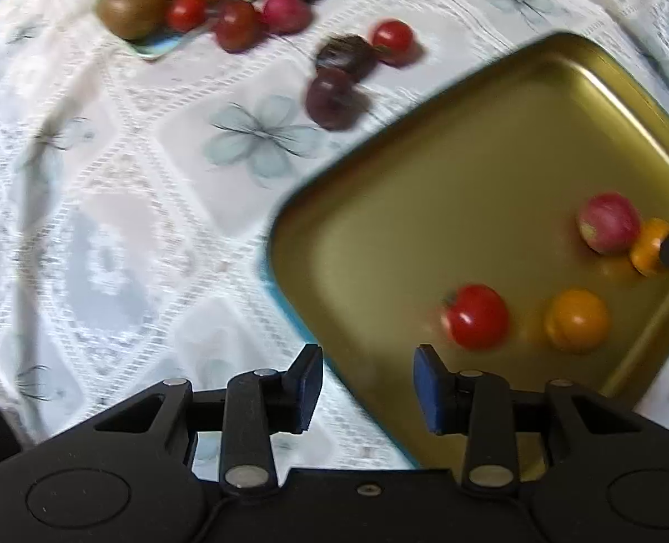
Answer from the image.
1. What is the range offset of the surface at 300,159 behind the surface at 362,143?
A) 4 cm
B) 9 cm
C) 2 cm
D) 1 cm
A
2. What's the camera's distance to the red tomato at 476,315?
A) 12 cm
B) 19 cm
C) 5 cm
D) 8 cm
B
3. Distance of the surface at 156,379 from the lens?
A) 23 cm
B) 37 cm
A
4. Please determine whether the surface at 347,273 is closer to the camera than the surface at 555,56.
A) No
B) Yes
B
5. Depth estimate for the surface at 107,114, please.
A) 55 cm
B) 26 cm
B
6. In this image, is the surface at 273,42 over 70 cm away from the camera?
A) No
B) Yes
A
7. Roughly how far is the red tomato at 476,315 from the surface at 156,379 in the actual scene?
A) 18 cm
B) 40 cm
A
